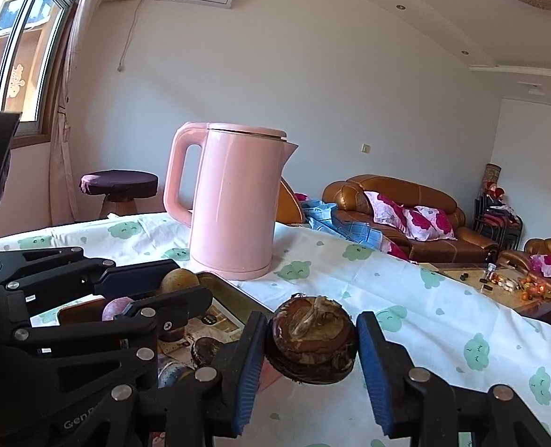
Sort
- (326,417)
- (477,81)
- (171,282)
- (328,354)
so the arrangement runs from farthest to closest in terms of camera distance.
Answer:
1. (477,81)
2. (326,417)
3. (171,282)
4. (328,354)

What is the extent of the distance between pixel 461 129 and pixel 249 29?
3.037m

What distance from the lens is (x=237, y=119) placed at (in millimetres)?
2416

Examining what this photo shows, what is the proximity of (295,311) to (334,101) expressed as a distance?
2.869m

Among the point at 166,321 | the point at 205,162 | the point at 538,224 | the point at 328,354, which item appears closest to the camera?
the point at 328,354

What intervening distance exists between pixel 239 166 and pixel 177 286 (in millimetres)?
268

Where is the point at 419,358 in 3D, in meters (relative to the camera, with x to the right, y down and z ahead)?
(0.173, 0.165, 0.292)

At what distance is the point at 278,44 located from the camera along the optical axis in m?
2.294

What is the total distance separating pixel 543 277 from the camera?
1.962m

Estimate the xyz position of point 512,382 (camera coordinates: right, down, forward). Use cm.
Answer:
(30.4, 20.6, 23.6)

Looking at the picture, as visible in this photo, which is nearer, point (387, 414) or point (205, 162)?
point (387, 414)

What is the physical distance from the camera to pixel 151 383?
0.089 m

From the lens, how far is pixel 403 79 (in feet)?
9.122

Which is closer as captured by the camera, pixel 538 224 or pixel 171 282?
pixel 171 282

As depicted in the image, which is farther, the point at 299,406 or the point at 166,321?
the point at 299,406

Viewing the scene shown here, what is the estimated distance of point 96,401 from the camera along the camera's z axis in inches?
2.58

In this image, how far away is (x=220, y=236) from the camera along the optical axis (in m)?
0.423

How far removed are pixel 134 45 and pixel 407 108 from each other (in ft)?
9.594

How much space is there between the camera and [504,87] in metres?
2.964

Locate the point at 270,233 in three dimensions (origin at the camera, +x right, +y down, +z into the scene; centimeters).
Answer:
(-0.8, 1.6, 45.6)

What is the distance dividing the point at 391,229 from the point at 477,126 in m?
2.771

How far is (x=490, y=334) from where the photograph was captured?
30.7cm

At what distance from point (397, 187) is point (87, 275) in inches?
121.86
